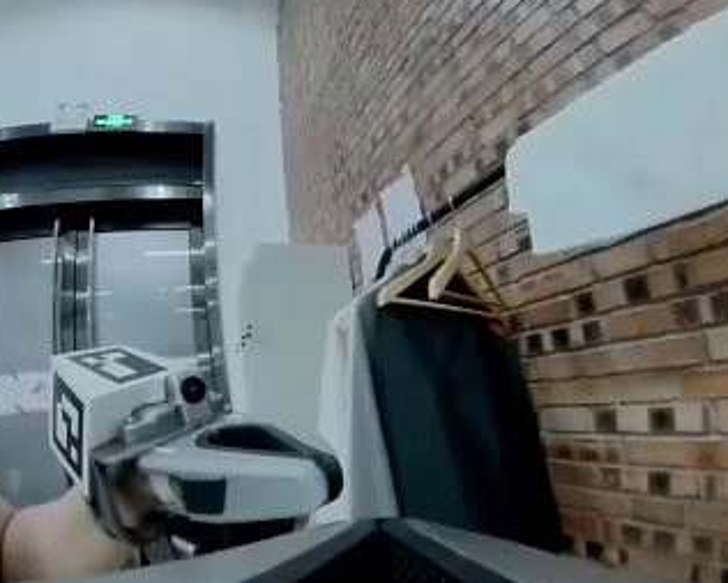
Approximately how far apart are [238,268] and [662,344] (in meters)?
2.411

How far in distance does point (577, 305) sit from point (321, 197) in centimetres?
160.4

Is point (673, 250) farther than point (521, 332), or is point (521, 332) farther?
point (521, 332)

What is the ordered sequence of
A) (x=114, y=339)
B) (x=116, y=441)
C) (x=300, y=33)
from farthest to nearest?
(x=300, y=33) → (x=114, y=339) → (x=116, y=441)

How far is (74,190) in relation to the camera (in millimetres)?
2074

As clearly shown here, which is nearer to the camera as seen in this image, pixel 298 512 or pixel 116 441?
pixel 298 512

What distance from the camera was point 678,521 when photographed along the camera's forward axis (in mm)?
399

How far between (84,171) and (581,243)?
10.014 ft

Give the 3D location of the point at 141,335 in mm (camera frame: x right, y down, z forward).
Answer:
(-1507, 256, 2150)

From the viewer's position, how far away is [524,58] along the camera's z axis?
74.2cm

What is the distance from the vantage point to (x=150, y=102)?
8.103ft

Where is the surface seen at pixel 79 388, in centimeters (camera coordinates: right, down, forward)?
(-16.1, 4.8, 16.2)

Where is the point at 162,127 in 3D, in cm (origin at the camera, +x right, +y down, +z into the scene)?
(-151.7, -127.3, 241.1)

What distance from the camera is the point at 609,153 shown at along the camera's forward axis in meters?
0.372

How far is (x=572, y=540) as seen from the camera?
591 millimetres

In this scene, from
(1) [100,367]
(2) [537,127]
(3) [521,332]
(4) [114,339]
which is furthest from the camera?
(4) [114,339]

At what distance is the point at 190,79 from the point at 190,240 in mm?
1475

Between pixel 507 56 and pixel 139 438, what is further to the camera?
pixel 507 56

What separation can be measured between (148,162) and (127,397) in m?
2.889

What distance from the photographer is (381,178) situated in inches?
54.18

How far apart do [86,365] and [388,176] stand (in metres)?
1.264

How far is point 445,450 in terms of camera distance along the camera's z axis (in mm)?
447

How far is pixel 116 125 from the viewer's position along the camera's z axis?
2.252 meters
